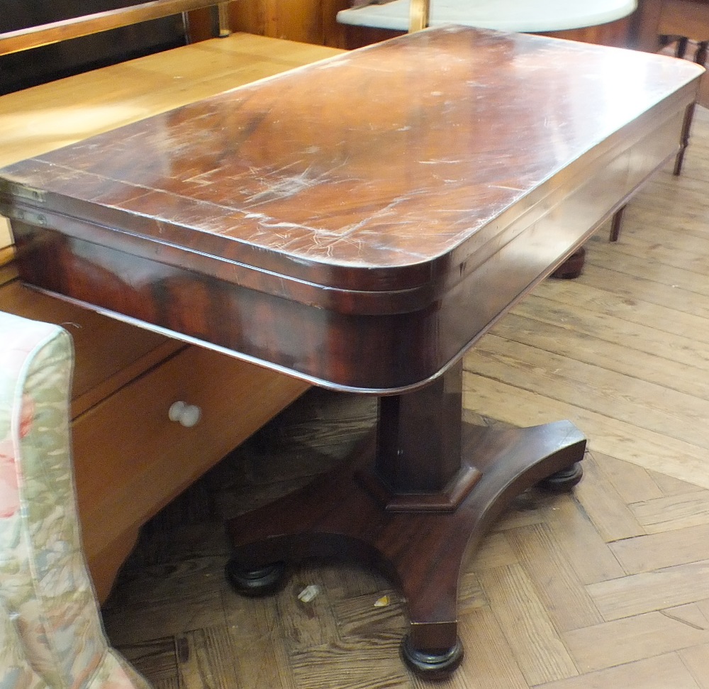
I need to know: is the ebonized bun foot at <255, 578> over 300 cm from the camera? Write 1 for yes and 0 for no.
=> 0
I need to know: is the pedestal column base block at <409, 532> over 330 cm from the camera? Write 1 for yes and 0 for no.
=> 0
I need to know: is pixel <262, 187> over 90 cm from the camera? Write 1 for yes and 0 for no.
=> 1
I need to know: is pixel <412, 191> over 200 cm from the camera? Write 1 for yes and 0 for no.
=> 0
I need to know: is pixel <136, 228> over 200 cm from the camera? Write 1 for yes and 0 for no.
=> 0
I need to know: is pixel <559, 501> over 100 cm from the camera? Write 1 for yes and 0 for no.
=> 1
